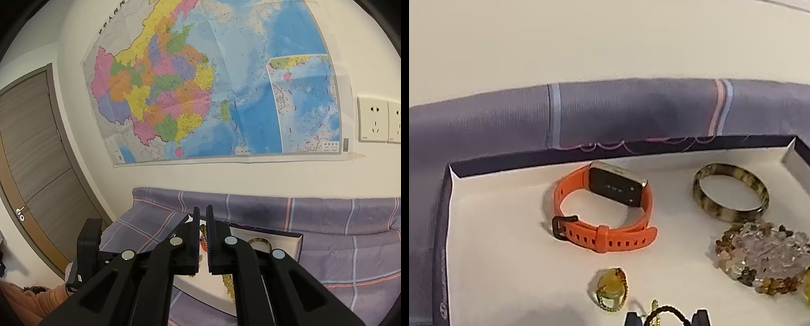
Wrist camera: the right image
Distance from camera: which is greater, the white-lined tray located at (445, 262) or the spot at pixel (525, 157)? spot at pixel (525, 157)
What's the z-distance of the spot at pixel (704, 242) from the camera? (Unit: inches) 9.3
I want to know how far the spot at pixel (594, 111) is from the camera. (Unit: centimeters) 32.8
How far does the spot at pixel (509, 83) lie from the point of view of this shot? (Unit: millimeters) 313
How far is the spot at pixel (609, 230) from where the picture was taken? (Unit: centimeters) 21.8
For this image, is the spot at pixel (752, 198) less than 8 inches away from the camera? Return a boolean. False
